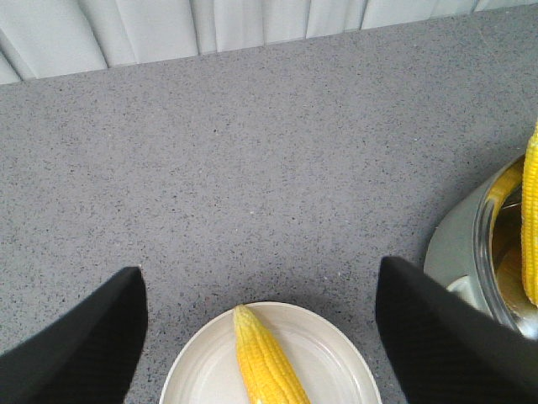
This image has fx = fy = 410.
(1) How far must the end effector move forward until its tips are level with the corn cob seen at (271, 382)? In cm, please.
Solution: 15.2
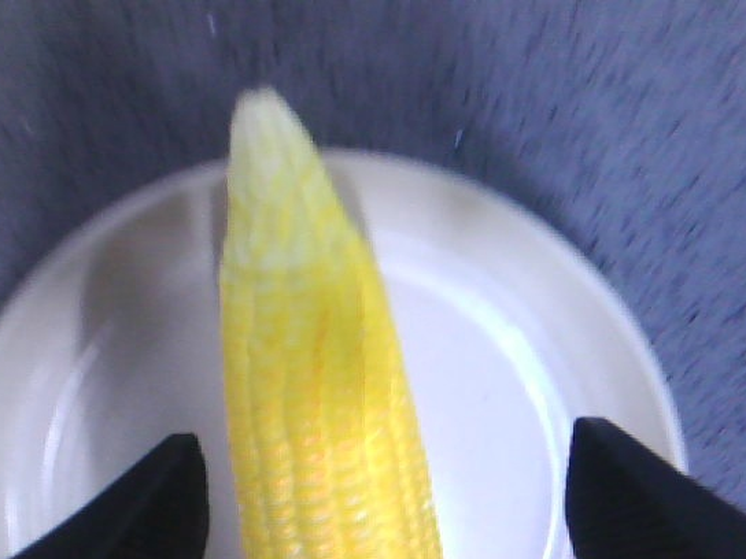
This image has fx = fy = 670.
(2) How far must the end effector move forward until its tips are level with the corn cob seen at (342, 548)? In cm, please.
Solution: 1.2
